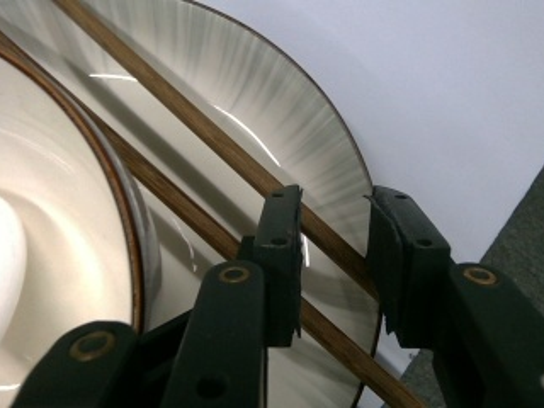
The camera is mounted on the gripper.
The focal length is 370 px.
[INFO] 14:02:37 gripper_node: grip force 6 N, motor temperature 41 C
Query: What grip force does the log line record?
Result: The log line records a grip force of 6 N.
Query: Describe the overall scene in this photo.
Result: A dark gripper reaches over a pale, glossy plate with a brown rim, where two long brown sticks lie side by side. A cream bowl with a brown rim sits at the left, with something white inside it. The plate rests on a plain white surface, with a darker grey area at the right.
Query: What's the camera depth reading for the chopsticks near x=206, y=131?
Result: 5.2 inches
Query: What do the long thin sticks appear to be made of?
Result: Brown wood
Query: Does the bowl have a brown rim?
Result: Yes, it does
